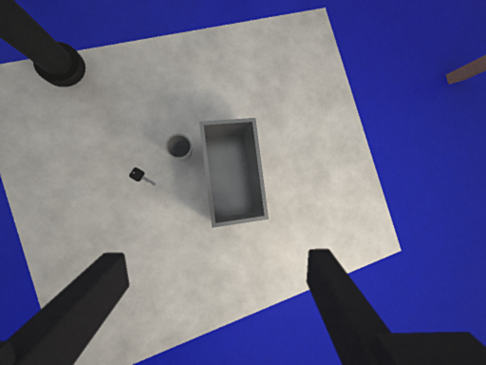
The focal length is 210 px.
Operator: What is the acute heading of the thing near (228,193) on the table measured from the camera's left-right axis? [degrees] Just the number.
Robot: 83
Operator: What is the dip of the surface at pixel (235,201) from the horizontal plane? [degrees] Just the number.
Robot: 0
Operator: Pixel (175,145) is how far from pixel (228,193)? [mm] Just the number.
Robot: 159
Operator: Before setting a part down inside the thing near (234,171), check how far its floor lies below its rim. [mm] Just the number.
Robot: 96
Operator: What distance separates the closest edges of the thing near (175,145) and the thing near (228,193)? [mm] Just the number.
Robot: 20
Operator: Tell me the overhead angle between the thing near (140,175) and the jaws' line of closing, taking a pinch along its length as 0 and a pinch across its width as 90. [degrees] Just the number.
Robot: 31
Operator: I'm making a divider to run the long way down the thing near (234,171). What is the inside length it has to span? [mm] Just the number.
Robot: 185
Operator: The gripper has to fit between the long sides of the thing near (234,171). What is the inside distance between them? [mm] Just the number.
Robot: 95
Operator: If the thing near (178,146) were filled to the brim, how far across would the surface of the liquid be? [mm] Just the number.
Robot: 44
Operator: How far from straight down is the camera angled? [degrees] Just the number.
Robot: 10
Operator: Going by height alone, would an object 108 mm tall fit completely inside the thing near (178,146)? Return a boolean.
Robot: false
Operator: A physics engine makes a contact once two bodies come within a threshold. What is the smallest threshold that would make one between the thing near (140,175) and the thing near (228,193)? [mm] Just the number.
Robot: 112
